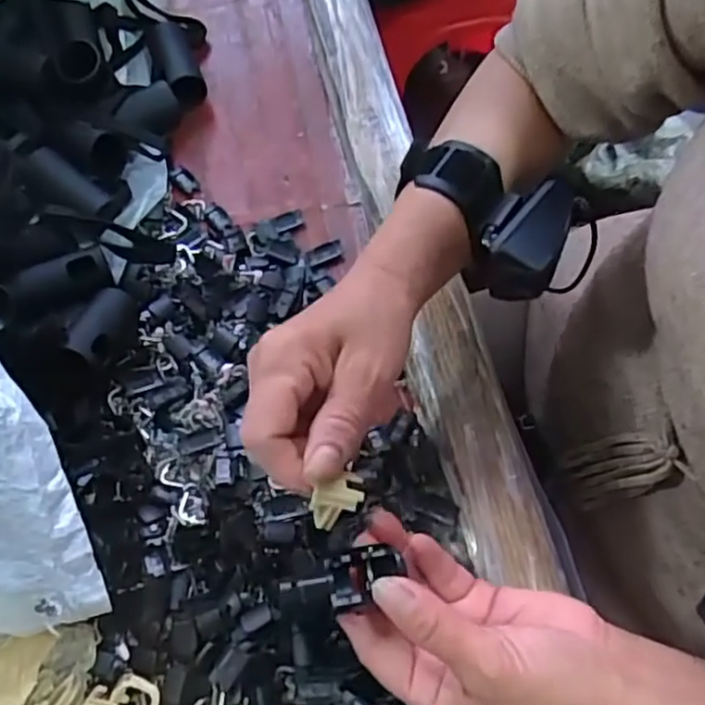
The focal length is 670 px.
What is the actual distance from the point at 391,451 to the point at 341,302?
12.2 cm

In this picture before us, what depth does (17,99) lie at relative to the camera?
43.4cm

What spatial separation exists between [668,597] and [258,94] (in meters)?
0.440

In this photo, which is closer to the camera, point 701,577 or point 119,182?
point 701,577

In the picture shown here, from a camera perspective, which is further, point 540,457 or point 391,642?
point 540,457

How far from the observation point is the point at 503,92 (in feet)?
1.191

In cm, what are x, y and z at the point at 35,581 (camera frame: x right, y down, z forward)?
(-14.7, 10.6, 30.6)

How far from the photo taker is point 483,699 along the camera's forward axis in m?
0.263

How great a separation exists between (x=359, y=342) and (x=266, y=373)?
0.043 meters

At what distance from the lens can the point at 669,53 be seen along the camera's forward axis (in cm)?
29.8

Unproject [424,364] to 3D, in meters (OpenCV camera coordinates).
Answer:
(0.043, 0.007, 0.402)

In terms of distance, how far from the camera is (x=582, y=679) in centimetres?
26.0

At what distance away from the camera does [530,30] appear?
0.342 meters

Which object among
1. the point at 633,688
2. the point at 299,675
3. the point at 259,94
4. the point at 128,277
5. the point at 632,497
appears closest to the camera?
the point at 633,688

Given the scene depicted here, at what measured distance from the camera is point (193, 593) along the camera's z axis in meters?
0.361

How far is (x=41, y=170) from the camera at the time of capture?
17.22 inches

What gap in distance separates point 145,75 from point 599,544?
45.8cm

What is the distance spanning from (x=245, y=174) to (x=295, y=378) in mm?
258

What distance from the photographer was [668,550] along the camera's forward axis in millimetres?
367

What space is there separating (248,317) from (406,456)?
5.11 inches

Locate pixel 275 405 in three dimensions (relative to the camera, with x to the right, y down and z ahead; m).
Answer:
(-0.031, 0.021, 0.268)

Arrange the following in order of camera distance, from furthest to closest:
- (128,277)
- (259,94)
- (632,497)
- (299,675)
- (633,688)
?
1. (259,94)
2. (128,277)
3. (632,497)
4. (299,675)
5. (633,688)
